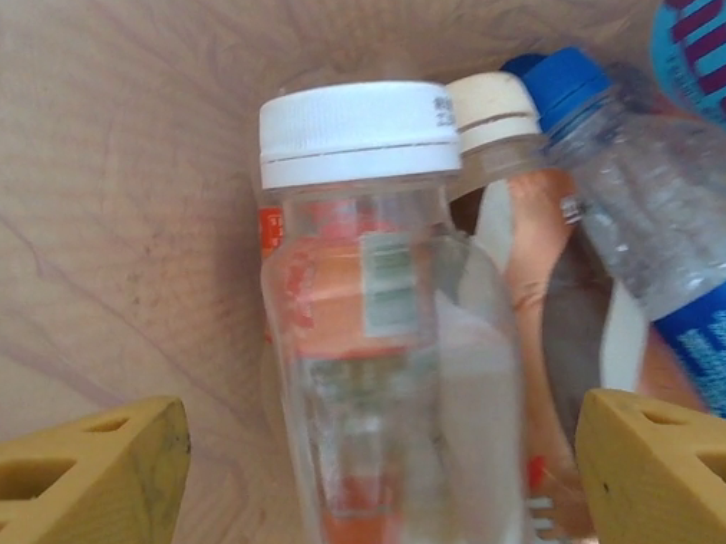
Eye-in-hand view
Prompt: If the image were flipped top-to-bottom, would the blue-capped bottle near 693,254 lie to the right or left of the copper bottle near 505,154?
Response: Right.

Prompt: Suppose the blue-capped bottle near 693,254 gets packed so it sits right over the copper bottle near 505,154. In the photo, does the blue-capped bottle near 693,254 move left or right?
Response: Left.

